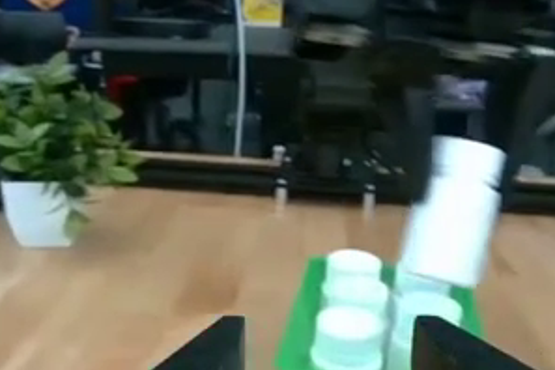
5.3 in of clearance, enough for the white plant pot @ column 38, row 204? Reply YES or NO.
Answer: YES
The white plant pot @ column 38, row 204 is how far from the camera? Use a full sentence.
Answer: Seen from the camera, the white plant pot @ column 38, row 204 lies at a depth of 560 mm.
